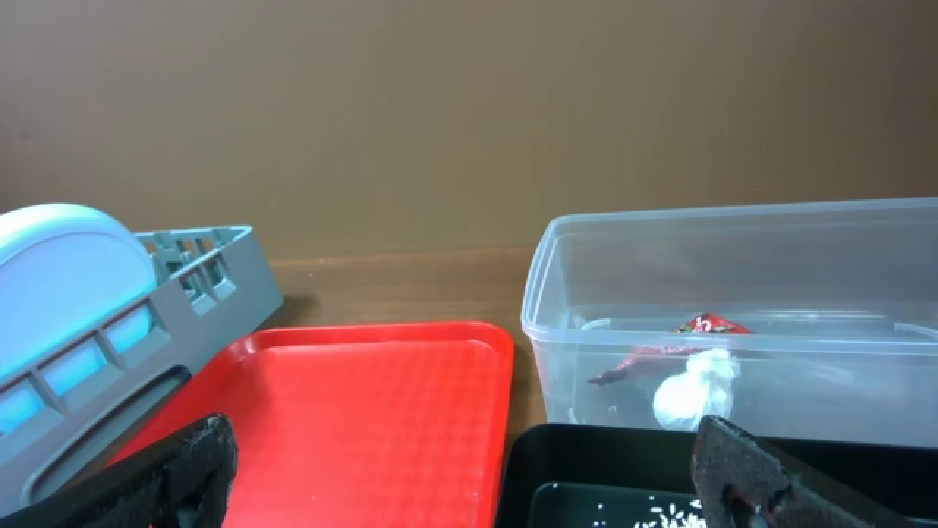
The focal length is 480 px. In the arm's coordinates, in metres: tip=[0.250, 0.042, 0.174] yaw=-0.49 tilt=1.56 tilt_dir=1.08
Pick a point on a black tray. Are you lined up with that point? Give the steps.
Black tray: pixel (588, 471)
Spot straight below the gripper: below the image
Error right in the image ~ 0.049 m
Error up in the image ~ 0.140 m
Image right, in the arm's axes = (cos(yaw), sin(yaw)) = (cos(-0.49), sin(-0.49)) = (0.882, -0.471)
Image up, in the arm's axes = (-sin(yaw), cos(yaw)) = (0.471, 0.882)
Move = error right * image right + error up * image up = 0.049 * (0.882, -0.471) + 0.140 * (0.471, 0.882) = (0.109, 0.100) m
Goal = tip + move = (0.250, 0.042) + (0.109, 0.100) = (0.359, 0.142) m
Distance to move = sqrt(0.109**2 + 0.100**2) = 0.148 m
Lined up (within 0.02 m)? 0.148 >= 0.02, so no
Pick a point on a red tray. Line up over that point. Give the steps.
Red tray: pixel (362, 405)
Spot straight below the gripper: below the image
Error right in the image ~ -0.115 m
Error up in the image ~ 0.235 m
Image right, in the arm's axes = (cos(yaw), sin(yaw)) = (cos(-0.49), sin(-0.49)) = (0.882, -0.471)
Image up, in the arm's axes = (-sin(yaw), cos(yaw)) = (0.471, 0.882)
Move = error right * image right + error up * image up = -0.115 * (0.882, -0.471) + 0.235 * (0.471, 0.882) = (0.009, 0.261) m
Goal = tip + move = (0.250, 0.042) + (0.009, 0.261) = (0.259, 0.303) m
Distance to move = sqrt(0.009**2 + 0.261**2) = 0.261 m
Lined up before moving (within 0.02 m)? 0.261 >= 0.02, so no
